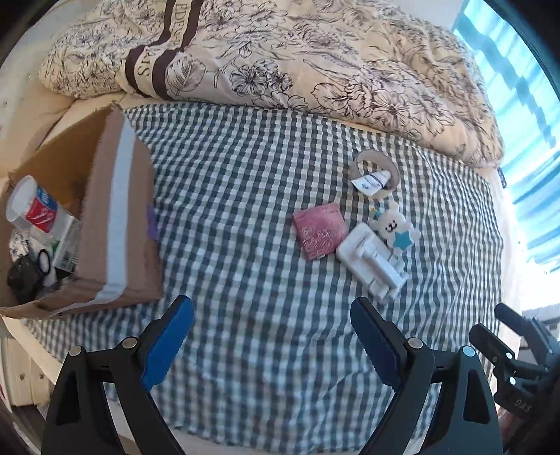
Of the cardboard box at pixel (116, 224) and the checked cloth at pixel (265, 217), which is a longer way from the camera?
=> checked cloth
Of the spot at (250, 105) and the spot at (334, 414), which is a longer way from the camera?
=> spot at (250, 105)
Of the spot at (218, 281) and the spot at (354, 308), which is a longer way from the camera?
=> spot at (218, 281)
